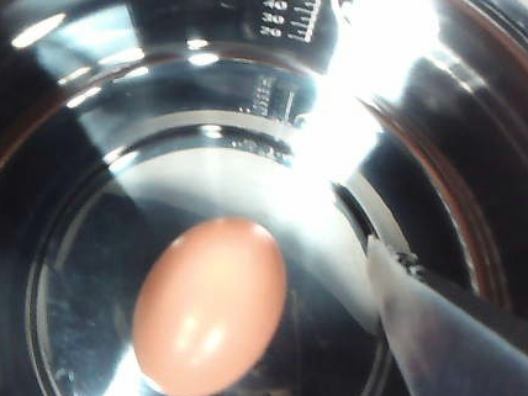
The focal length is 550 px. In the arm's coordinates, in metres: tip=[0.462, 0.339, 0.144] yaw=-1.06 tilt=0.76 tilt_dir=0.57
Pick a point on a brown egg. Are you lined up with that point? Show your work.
Brown egg: at (210, 306)
Where the gripper would land if it went straight down: (188, 283)
Offset right in the picture ~ 0.006 m
Offset up in the picture ~ -0.006 m
Picture right, in the arm's axes = (cos(yaw), sin(yaw)) = (cos(-1.06), sin(-1.06)) = (0.489, -0.872)
Picture up, in the arm's axes = (-sin(yaw), cos(yaw)) = (0.872, 0.489)
Move = offset right * picture right + offset up * picture up = 0.006 * (0.489, -0.872) + (-0.006) * (0.872, 0.489) = (-0.002, -0.008) m
Target = tip + move = (0.462, 0.339) + (-0.002, -0.008) = (0.460, 0.331) m
Length of the move = sqrt((-0.002)**2 + (-0.008)**2) = 0.008 m
Lined up (within 0.02 m)? 0.008 < 0.02, so yes
